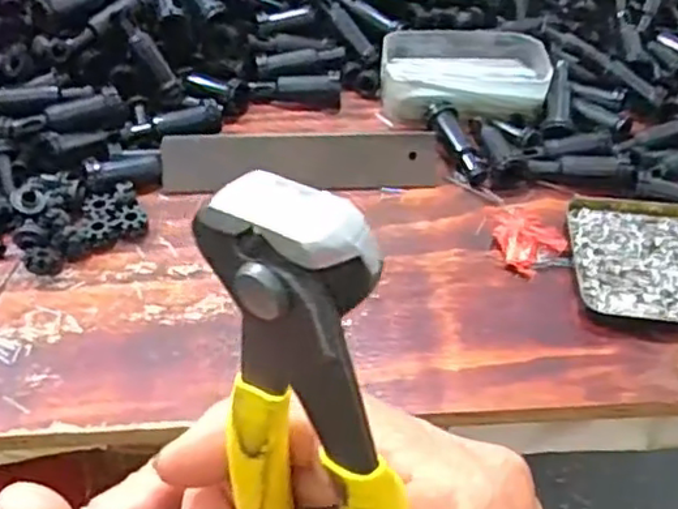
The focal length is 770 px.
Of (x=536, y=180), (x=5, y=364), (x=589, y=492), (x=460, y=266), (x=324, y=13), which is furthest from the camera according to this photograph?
(x=589, y=492)

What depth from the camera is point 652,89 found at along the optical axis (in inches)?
21.65

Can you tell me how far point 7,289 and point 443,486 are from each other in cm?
34.6

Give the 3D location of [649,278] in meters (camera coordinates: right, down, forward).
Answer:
(0.186, 0.014, 0.456)

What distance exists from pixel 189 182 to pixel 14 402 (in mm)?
172

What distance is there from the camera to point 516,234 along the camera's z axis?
0.47m

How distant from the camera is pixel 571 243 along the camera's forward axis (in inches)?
18.33

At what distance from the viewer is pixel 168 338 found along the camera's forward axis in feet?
1.38

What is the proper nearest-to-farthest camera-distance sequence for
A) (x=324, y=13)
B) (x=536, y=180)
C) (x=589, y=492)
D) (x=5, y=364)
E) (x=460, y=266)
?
(x=5, y=364) → (x=460, y=266) → (x=536, y=180) → (x=324, y=13) → (x=589, y=492)

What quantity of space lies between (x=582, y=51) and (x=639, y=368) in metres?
0.26

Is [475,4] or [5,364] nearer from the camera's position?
[5,364]

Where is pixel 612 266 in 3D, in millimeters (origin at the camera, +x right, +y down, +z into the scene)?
(165, 7, 461)

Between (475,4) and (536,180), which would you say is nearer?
(536,180)

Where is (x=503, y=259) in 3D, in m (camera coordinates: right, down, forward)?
(0.100, 0.003, 0.466)

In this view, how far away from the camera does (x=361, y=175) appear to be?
506 mm

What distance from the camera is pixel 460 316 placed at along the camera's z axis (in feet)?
1.43

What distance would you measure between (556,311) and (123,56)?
331 mm

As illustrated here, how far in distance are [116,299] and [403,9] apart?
30.3 centimetres

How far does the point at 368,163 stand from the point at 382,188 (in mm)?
19

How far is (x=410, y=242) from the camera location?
1.542 ft

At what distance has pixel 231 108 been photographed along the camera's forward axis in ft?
1.80

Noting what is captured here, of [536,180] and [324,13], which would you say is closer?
[536,180]

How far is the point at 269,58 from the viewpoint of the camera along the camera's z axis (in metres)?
0.56
